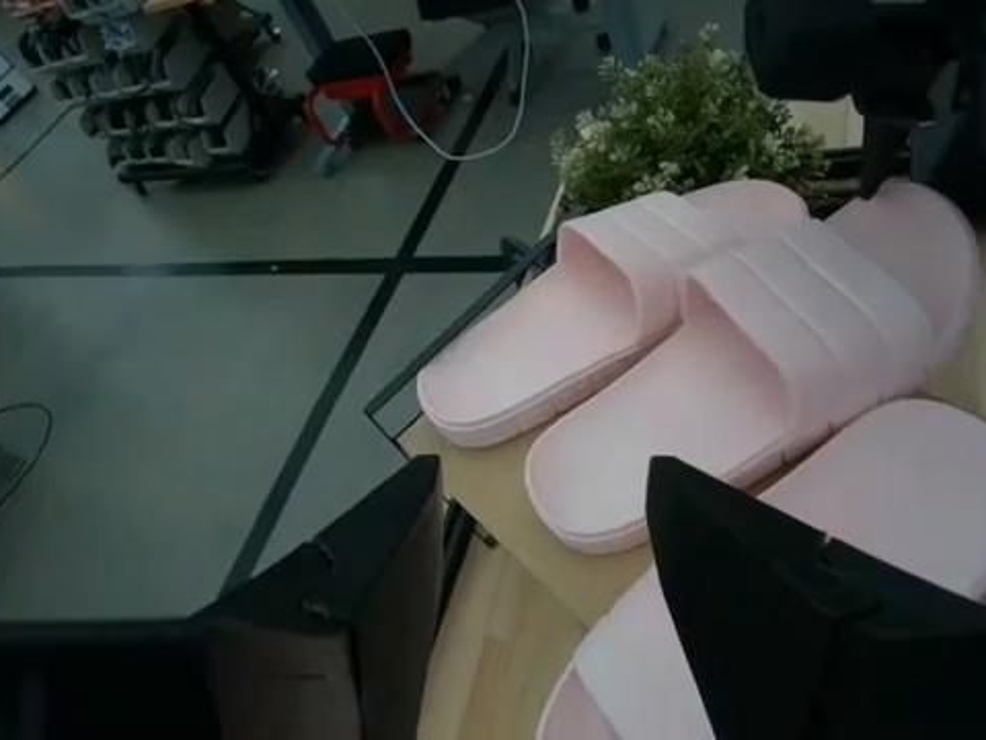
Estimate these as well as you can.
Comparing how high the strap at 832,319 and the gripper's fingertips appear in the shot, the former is higher.
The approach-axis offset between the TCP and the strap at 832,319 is 20 cm.
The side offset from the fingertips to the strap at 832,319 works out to 15 cm to the right.
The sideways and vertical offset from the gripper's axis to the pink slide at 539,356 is 2 cm to the right and 7 cm down.
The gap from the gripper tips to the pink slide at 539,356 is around 28 cm.
